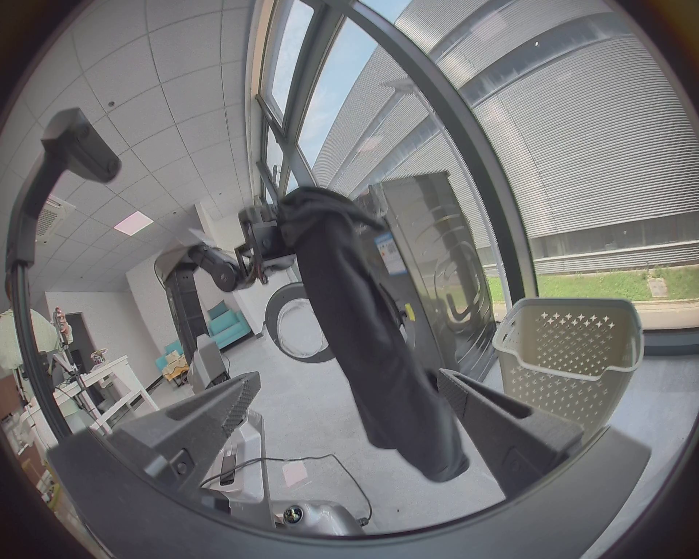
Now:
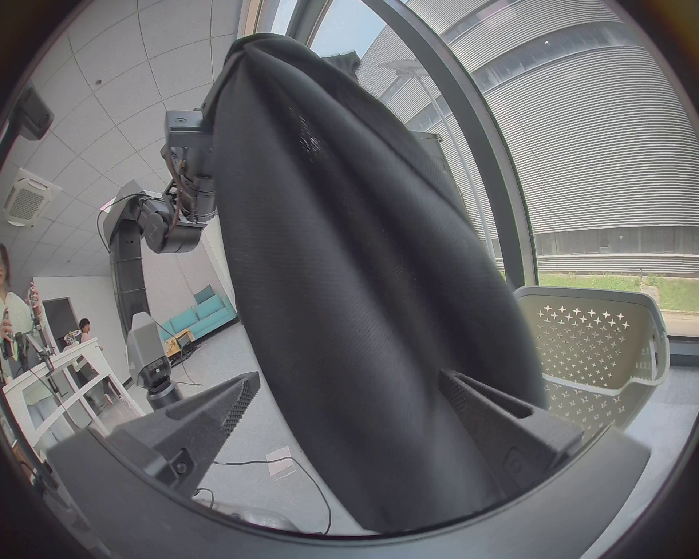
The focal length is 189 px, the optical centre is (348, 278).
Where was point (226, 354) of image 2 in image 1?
[245, 368]
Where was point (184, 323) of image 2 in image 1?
hidden
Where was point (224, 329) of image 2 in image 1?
[239, 344]
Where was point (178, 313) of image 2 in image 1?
hidden
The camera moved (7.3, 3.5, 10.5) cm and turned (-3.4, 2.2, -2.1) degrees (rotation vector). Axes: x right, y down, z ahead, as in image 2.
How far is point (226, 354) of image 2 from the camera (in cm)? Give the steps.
Match in image 1: (245, 368)
Lens distortion: too large to triangulate
Estimated depth ~ 202.8 cm
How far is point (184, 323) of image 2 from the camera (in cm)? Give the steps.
Match in image 1: hidden, so can't triangulate
Estimated depth ~ 333.5 cm
